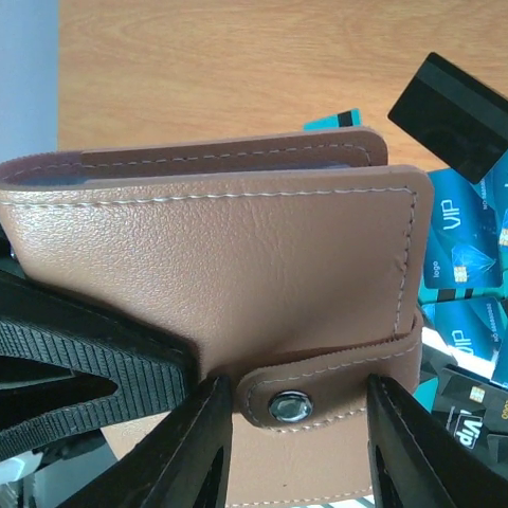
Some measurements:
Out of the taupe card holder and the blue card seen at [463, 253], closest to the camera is the taupe card holder.
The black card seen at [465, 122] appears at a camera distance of twenty-eight centimetres.
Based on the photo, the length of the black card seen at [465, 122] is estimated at eight centimetres.
